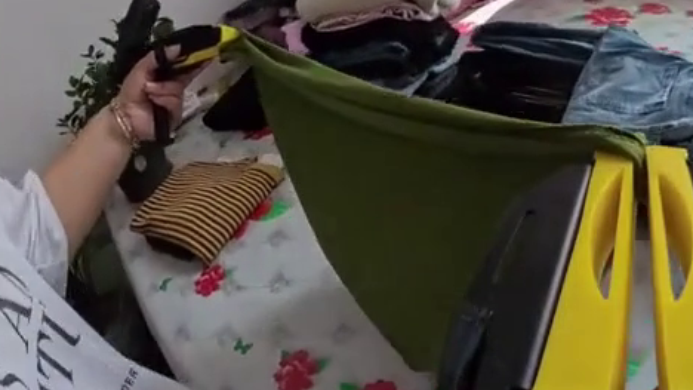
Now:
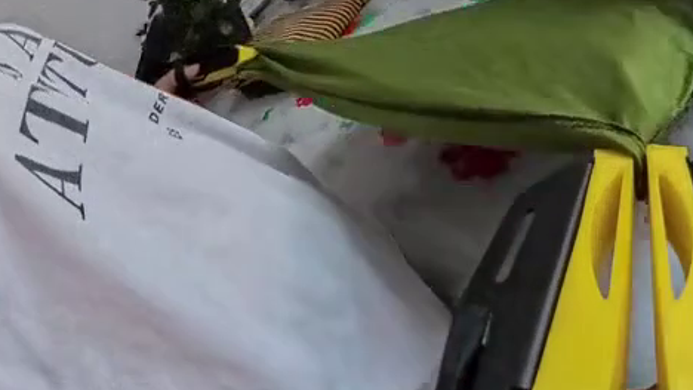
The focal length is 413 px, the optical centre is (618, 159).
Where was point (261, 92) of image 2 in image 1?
[166, 248]
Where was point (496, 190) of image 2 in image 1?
out of view
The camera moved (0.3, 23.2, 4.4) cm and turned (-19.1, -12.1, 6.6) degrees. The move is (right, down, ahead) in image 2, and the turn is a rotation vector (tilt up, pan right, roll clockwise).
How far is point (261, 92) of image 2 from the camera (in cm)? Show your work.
In image 1: (166, 248)
Lens distortion: too large to triangulate
Depth by eye ≈ 76.7 cm
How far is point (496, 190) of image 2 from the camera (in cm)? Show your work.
In image 1: out of view, so can't triangulate
Depth by eye ≈ 47.1 cm
